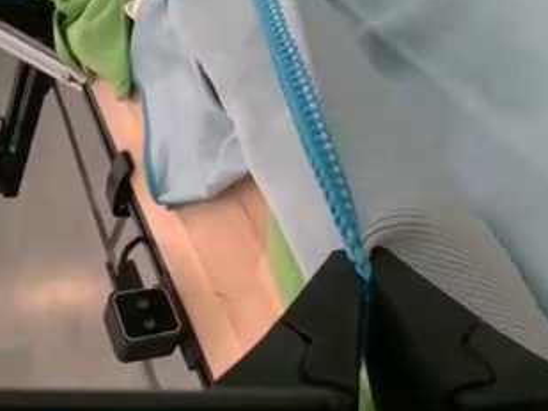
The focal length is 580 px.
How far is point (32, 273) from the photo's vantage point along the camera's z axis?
3572 mm

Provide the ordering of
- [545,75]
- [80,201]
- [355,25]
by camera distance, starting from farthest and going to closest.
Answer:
[80,201]
[355,25]
[545,75]

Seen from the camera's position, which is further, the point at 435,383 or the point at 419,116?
the point at 419,116

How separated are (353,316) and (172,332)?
0.369 meters

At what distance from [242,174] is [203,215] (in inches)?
2.70

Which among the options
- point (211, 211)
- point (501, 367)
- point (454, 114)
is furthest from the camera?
point (211, 211)

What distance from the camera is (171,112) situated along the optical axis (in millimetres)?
443

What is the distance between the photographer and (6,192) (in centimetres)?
81.9

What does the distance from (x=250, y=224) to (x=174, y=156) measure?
0.320 feet

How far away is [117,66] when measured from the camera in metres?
0.506

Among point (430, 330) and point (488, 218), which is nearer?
point (430, 330)

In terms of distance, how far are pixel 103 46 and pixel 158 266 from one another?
0.198 metres

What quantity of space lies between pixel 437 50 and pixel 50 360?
3.450 metres

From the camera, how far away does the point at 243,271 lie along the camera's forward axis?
38.3cm

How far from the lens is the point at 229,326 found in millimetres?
398

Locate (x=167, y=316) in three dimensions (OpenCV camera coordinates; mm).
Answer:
(-79, 82, 436)

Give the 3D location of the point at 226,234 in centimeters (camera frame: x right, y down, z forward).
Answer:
(-3.3, 2.0, 40.1)

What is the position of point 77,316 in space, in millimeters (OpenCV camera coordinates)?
(-988, 554, 2962)

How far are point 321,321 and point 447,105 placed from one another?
0.621ft

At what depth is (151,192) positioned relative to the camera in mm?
450

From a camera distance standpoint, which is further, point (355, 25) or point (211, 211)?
point (211, 211)

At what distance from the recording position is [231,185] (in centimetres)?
39.4

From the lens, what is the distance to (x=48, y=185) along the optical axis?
11.056ft
